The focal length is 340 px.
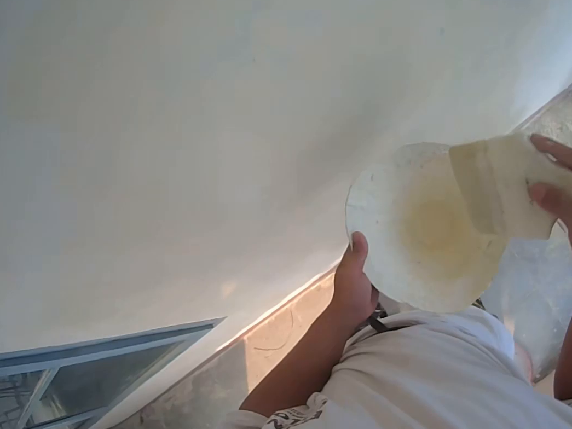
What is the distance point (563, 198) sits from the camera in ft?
0.644

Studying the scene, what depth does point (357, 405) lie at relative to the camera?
248mm

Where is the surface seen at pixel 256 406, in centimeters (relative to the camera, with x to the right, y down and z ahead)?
(-4.6, 23.2, 36.4)

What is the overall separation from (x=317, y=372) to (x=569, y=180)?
338 millimetres

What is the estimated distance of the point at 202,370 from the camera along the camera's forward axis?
1.573 meters

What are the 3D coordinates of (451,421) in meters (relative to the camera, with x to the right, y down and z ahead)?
(0.111, 0.149, 0.185)

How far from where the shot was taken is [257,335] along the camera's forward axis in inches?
59.68

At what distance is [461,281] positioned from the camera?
386mm

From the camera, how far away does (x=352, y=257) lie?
39.9 centimetres

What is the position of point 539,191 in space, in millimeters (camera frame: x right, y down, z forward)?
(198, -22, 211)

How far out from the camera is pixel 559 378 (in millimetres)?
254

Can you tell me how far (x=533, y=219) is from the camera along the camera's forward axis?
0.763ft

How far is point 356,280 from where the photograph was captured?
15.43 inches
